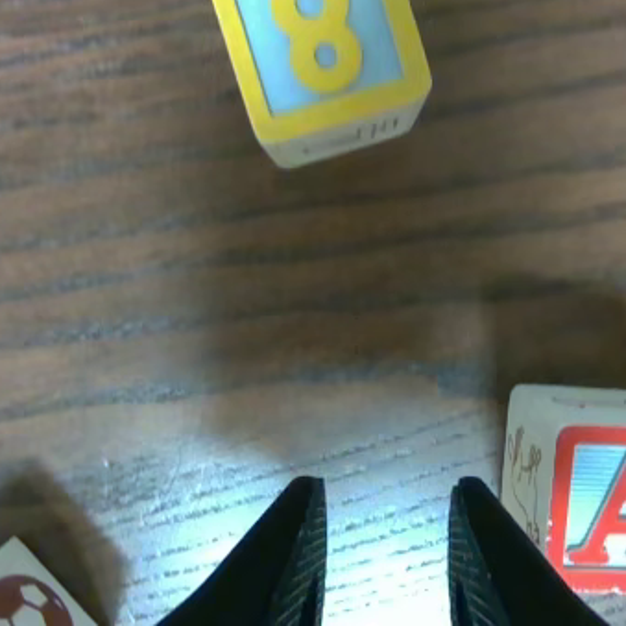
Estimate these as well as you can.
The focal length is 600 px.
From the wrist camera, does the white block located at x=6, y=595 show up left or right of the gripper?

left

